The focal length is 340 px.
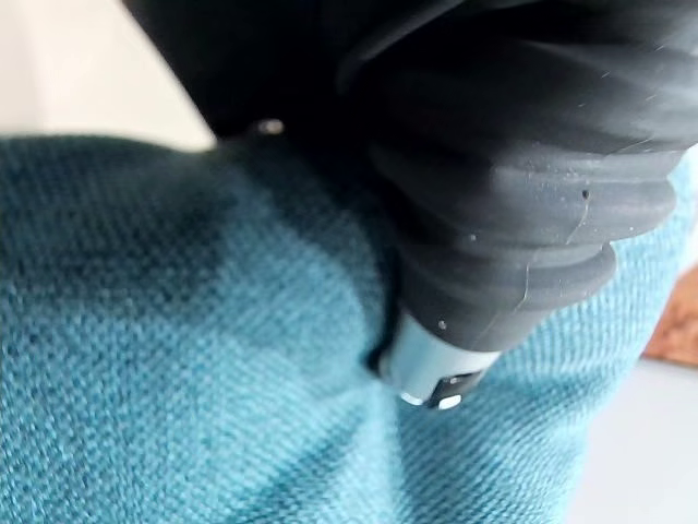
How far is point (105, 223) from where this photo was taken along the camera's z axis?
65mm

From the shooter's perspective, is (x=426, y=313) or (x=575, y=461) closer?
(x=426, y=313)

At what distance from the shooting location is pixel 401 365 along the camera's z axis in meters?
0.077

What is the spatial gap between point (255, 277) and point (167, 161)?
0.108ft

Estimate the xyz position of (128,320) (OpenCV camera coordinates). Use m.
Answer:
(-0.041, 0.007, 0.061)

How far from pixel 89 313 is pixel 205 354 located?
0.068 feet

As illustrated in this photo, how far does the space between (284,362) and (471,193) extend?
48 mm

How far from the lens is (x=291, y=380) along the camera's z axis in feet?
0.236

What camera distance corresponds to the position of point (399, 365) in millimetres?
77

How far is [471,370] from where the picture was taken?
2.86 inches

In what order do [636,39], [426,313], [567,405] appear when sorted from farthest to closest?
1. [567,405]
2. [426,313]
3. [636,39]

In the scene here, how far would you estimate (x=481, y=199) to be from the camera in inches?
2.06

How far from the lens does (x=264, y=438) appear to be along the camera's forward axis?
0.233 ft

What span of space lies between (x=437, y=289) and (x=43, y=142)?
0.085 meters

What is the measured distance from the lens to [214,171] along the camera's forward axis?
71 millimetres

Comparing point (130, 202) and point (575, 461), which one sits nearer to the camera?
point (130, 202)

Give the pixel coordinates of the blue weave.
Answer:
[164,359]

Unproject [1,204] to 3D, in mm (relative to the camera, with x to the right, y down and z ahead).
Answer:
(-66, -14, 63)
